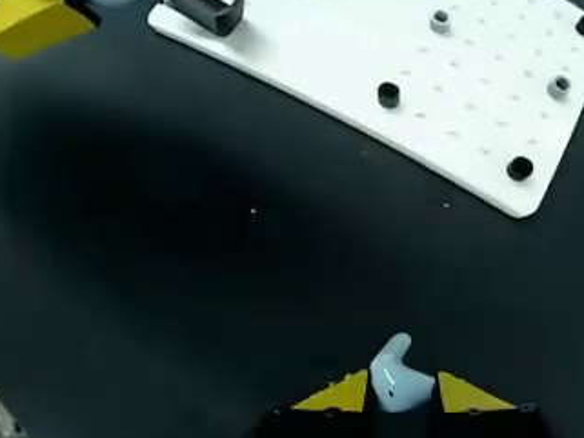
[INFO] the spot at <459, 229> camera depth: 0.189 m
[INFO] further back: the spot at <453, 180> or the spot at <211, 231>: The spot at <211, 231>
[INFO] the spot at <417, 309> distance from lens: 0.190 m
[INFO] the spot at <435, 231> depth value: 0.192 m
